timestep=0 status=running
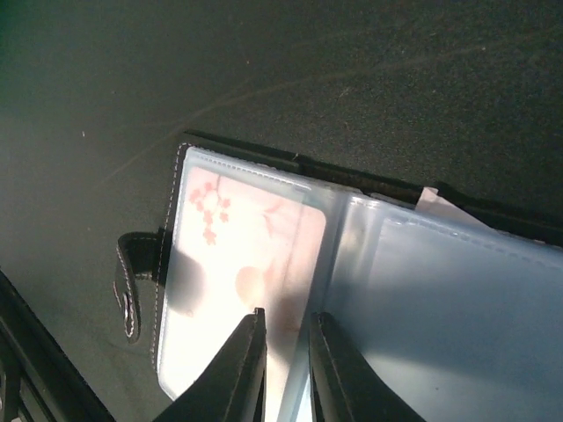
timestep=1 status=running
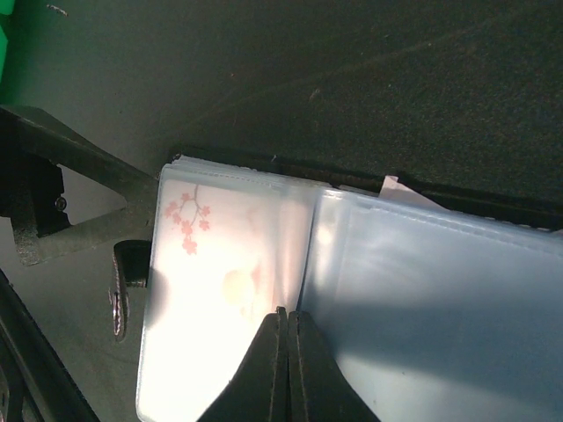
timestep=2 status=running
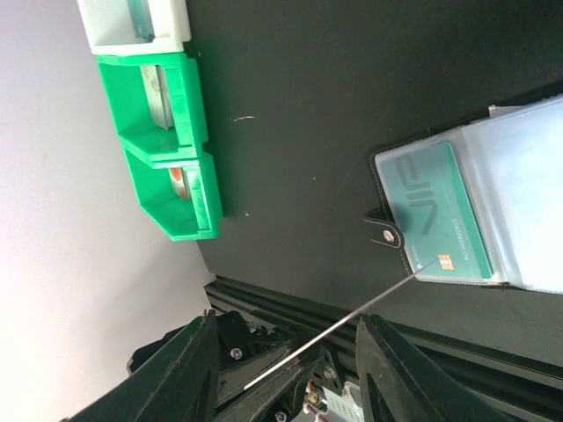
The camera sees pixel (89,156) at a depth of 62.9 centimeters.
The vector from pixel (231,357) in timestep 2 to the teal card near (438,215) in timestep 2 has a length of 15.1 centimeters.
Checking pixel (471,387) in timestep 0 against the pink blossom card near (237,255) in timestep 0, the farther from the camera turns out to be the pink blossom card near (237,255) in timestep 0.
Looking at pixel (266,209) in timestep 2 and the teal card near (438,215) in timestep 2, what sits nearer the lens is the teal card near (438,215) in timestep 2.
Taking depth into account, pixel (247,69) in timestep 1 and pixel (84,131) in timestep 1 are 13.2 centimeters apart.
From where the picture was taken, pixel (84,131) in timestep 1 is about 19.9 centimeters away.
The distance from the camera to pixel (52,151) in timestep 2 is 59.9 centimeters.
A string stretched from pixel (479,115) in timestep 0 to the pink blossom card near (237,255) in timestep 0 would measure 7.2 centimeters.
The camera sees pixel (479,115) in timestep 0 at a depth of 7.3 centimeters.
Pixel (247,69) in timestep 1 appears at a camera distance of 11.6 centimeters.
